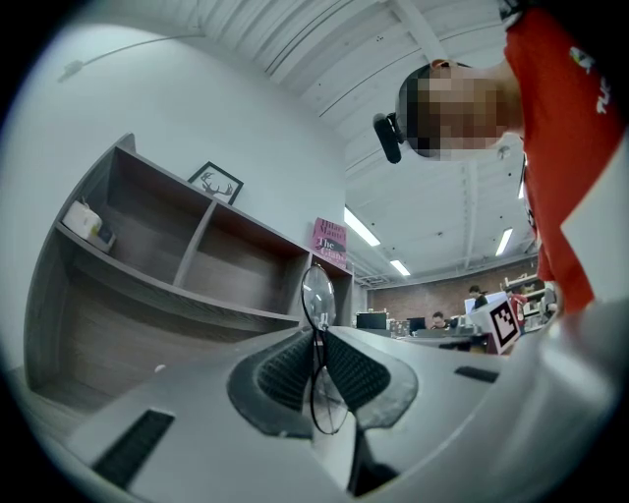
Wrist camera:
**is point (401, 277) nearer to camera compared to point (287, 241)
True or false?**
False

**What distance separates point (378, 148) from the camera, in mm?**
1513

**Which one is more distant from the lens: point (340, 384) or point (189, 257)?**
point (189, 257)

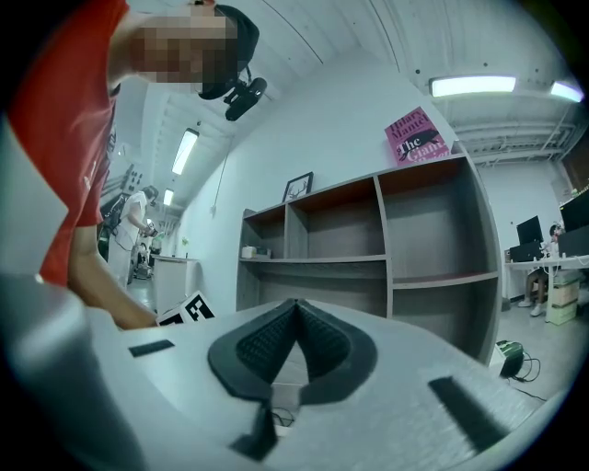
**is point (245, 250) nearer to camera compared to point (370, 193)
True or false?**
False

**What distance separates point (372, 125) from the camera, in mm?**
481

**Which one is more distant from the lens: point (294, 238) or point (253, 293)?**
point (253, 293)

